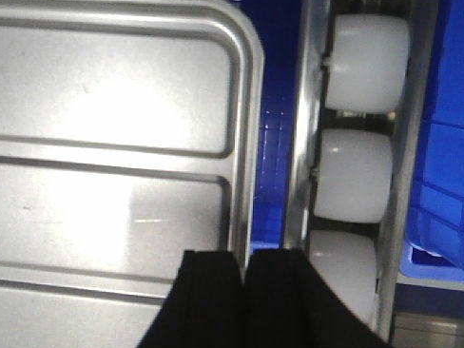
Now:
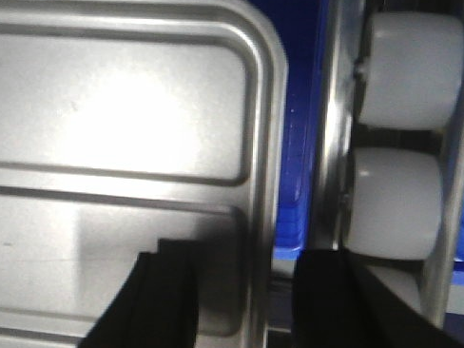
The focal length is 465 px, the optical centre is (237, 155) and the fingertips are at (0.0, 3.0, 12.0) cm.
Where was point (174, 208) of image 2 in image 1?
[169, 177]
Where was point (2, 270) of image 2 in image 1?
[19, 231]
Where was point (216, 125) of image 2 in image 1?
[205, 107]
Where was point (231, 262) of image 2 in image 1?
[217, 224]
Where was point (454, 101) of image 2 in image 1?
[401, 89]
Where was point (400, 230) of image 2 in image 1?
[359, 197]
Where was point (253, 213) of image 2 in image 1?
[236, 181]
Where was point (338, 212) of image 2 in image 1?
[308, 184]
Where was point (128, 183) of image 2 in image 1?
[131, 156]
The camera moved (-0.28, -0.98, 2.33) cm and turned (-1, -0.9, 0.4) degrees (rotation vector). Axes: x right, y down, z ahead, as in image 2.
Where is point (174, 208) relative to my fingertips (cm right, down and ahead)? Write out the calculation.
Match in image 1: (169, 177)
Lens distortion: small
Corrected for the turn = (169, 177) rotated by (1, 0.9, -0.4) degrees = (177, 169)
Shift in y = 169 - 208 = -39 px
Pixels from centre = 169 - 155 = 14 px
Depth = (focal length × move down - pixels from centre × move ahead) / shift = (465 × (-0.98) - 14 × 2.33) / (-39) = (-455.7 - 32.62) / (-39) = -488.32 / (-39) = 12.5 cm
Right of the camera = (x - centre x) × depth / focal length = (174 - 237) × 12.5 / 465 = -1.7 cm
Down from the camera = (y - centre y) × depth / focal length = (208 - 155) × 12.5 / 465 = 1.4 cm
Offset = (right, down, depth) - fingertips = (-1.7, 1.4, 12.5) - (0.0, 3.0, 12.0) = (-1.7, -1.6, 0.5) cm
Between the fingers? maybe
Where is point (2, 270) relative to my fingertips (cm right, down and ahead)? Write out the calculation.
Match in image 1: (19, 231)
Lens distortion: small
Corrected for the turn = (19, 231) rotated by (1, 0.9, -0.4) degrees = (29, 224)
Shift in y = 224 - 270 = -46 px
Pixels from centre = 224 - 155 = 69 px
Depth = (focal length × move down - pixels from centre × move ahead) / shift = (465 × (-0.98) - 69 × 2.33) / (-46) = (-455.7 - 160.77) / (-46) = -616.47 / (-46) = 13.4 cm
Right of the camera = (x - centre x) × depth / focal length = (2 - 237) × 13.4 / 465 = -6.8 cm
Down from the camera = (y - centre y) × depth / focal length = (270 - 155) × 13.4 / 465 = 3.3 cm
Offset = (right, down, depth) - fingertips = (-6.8, 3.3, 13.4) - (0.0, 3.0, 12.0) = (-6.8, 0.3, 1.4) cm
Between the fingers? no
